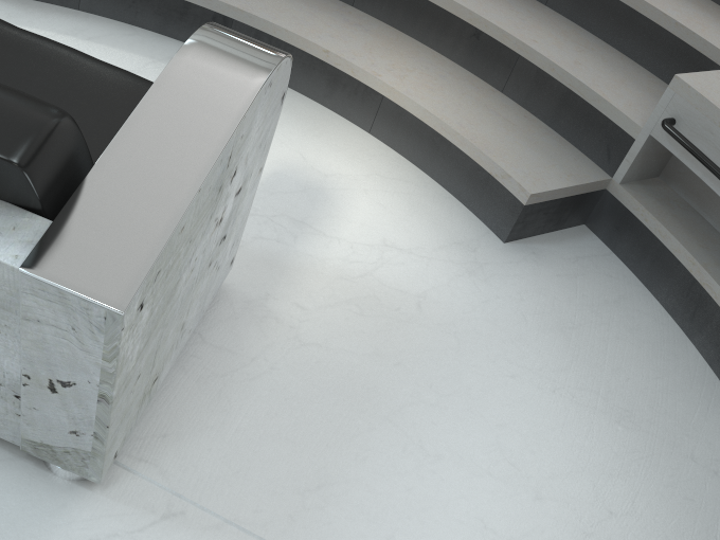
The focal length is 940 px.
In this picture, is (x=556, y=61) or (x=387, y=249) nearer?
(x=387, y=249)

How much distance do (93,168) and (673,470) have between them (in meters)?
1.46

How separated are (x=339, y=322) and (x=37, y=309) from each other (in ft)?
3.14

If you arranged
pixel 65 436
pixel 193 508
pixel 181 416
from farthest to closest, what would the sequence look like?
pixel 181 416, pixel 193 508, pixel 65 436

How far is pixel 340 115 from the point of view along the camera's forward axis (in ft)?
9.23

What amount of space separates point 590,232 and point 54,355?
72.1 inches

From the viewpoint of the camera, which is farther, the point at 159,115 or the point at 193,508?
the point at 193,508

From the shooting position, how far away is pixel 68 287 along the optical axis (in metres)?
1.20

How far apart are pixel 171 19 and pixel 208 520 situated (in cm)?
169

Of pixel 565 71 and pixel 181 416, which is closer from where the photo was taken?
pixel 181 416

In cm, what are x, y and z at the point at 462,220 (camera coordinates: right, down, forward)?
(28, -14, 260)

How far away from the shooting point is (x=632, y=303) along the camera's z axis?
2.56 m

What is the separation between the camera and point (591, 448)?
2091 millimetres

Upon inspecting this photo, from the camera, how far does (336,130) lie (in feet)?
9.00

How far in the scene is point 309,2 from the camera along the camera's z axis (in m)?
2.93

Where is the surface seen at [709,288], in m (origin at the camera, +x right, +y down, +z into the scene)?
(0.90, 0.05, 2.46)

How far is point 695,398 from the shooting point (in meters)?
2.34

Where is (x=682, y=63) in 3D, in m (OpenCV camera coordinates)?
(0.96, -0.62, 2.82)

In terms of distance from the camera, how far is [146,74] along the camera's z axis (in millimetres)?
2642

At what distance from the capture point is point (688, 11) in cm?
291

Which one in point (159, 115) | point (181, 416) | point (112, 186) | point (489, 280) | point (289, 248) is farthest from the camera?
point (489, 280)

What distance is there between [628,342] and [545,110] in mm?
766

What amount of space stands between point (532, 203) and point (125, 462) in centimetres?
132
